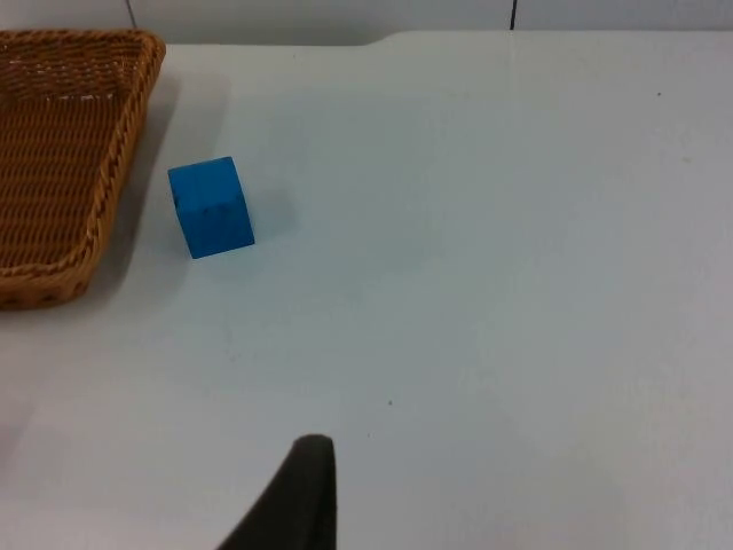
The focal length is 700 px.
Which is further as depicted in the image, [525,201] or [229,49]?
[229,49]

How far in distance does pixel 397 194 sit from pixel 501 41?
0.808 feet

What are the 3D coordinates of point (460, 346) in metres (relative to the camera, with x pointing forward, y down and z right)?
(0.470, 0.035, 0.065)

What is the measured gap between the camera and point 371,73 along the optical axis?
0.680 meters

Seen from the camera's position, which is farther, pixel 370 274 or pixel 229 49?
pixel 229 49

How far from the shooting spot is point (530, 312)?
0.486 m

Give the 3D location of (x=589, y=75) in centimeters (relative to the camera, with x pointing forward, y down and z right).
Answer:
(66.3, -20.8, 21.1)

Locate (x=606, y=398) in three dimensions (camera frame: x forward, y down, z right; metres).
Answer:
(0.441, 0.065, 0.151)

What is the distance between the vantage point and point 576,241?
52.8 cm

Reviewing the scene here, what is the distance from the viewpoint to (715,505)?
394 mm

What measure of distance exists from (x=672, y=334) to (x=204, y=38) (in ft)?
1.849

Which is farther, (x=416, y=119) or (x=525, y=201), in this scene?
(x=416, y=119)

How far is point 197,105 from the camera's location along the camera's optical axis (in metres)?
0.657

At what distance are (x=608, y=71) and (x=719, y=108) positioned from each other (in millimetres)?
104

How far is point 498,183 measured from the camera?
57.2 centimetres

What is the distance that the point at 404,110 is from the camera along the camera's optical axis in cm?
64.1

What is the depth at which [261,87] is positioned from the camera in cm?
67.2

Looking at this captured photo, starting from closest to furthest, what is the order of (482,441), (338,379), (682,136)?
(482,441), (338,379), (682,136)

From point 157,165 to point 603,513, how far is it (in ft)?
1.452

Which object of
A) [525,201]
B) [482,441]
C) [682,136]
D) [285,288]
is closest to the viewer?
[482,441]

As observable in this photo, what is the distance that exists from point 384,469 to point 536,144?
32.7 cm

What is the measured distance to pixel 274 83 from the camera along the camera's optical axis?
67.5 cm
